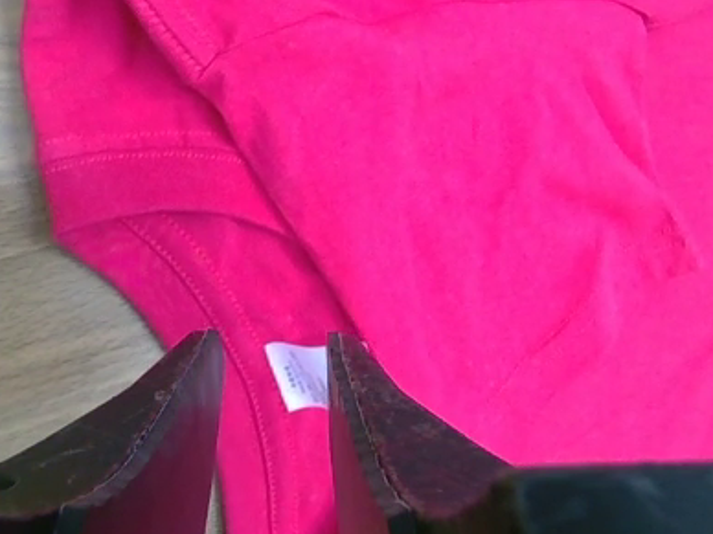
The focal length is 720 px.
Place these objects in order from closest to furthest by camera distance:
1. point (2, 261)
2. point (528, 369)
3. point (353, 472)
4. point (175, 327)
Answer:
point (353, 472)
point (2, 261)
point (175, 327)
point (528, 369)

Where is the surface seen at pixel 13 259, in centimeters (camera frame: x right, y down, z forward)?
(-9.7, -0.2, 19.6)

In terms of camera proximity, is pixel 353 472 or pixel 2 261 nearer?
pixel 353 472

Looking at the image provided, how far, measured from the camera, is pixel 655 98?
33.5cm

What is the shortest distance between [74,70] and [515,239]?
0.173 metres

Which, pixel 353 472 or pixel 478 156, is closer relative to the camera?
pixel 353 472

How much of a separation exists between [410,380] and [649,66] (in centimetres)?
18.6

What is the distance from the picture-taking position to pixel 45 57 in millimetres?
194

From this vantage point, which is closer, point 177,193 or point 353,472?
point 353,472

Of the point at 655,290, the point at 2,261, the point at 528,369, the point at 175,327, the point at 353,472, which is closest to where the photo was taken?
the point at 353,472

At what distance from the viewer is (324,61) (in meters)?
0.229

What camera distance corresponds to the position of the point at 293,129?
223 millimetres

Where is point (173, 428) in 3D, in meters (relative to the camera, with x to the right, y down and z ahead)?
(-0.025, 0.022, 0.097)

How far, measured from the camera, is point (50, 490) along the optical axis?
68mm

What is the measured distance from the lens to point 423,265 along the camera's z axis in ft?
0.866

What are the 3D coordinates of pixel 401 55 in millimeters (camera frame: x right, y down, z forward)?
(15, -73, 250)

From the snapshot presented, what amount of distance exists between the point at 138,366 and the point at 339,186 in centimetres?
8.6

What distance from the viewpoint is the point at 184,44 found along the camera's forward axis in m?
0.201

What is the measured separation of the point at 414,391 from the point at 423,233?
5.7 cm

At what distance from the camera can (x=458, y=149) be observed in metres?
0.269

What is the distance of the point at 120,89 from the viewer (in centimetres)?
20.3

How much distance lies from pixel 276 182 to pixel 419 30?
0.263ft

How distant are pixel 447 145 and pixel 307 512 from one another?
0.458 feet
